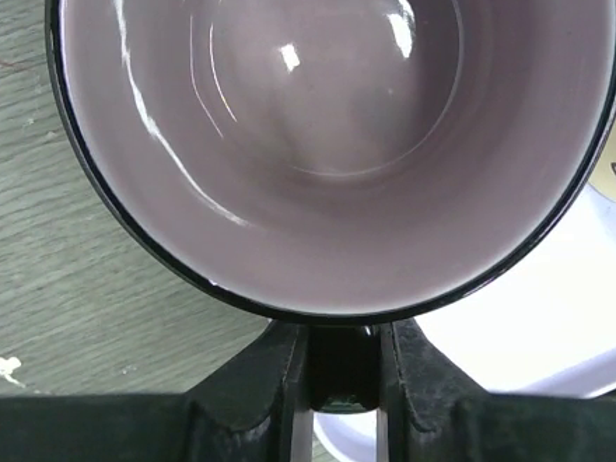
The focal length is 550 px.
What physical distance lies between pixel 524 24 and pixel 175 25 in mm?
68

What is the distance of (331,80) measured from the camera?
13.1 cm

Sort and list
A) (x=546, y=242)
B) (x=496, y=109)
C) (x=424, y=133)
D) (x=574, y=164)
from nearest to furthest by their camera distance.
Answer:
(x=574, y=164) → (x=496, y=109) → (x=424, y=133) → (x=546, y=242)

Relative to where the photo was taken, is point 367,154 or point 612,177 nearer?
point 367,154

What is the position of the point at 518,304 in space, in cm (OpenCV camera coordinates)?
(7.8, 2.7, 19.8)

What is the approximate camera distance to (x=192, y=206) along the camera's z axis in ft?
0.331

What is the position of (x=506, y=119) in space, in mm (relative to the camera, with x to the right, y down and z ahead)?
(39, -22, 105)

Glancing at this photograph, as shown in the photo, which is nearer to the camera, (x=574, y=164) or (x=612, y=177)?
(x=574, y=164)

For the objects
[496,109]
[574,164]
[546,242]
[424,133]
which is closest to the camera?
[574,164]

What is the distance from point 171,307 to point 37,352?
4.4cm

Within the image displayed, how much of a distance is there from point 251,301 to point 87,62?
4.6 cm

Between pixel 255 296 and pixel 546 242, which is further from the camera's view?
pixel 546 242

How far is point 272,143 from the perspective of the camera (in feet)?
0.429

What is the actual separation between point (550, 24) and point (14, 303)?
16.8 cm

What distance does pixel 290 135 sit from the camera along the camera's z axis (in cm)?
13.2

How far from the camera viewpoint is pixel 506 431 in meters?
0.033

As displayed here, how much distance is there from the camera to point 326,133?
0.132 metres

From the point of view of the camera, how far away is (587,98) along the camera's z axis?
87mm

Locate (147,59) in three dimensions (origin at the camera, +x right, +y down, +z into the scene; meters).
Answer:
(-0.029, -0.031, 0.103)

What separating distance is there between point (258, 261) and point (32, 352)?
0.390 feet

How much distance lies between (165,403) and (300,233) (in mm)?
74

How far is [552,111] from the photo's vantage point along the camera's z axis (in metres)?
0.094

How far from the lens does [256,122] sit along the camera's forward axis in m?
0.130
